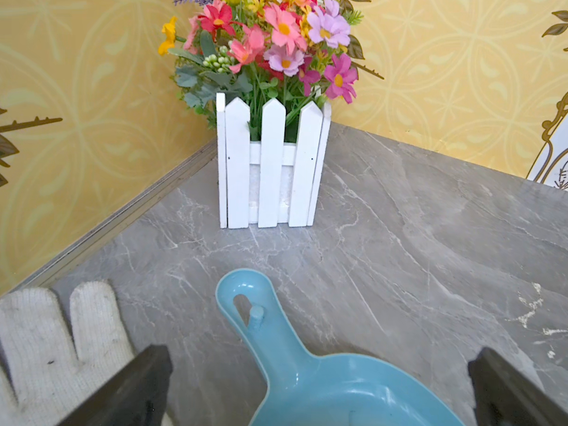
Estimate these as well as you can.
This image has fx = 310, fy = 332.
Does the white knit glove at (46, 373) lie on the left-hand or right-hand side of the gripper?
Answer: left
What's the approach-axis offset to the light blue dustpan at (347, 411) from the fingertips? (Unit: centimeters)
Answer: 4.7
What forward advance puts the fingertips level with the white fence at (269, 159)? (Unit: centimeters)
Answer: 18.2
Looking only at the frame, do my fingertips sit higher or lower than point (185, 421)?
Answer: Higher
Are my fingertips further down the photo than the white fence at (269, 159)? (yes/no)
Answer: Yes
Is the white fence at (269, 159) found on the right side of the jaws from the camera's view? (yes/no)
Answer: No
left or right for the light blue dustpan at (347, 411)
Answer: right
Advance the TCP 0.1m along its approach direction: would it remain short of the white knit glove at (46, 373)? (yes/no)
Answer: No
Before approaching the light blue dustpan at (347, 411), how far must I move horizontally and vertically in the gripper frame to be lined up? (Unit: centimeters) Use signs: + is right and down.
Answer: 2.1, 10.7
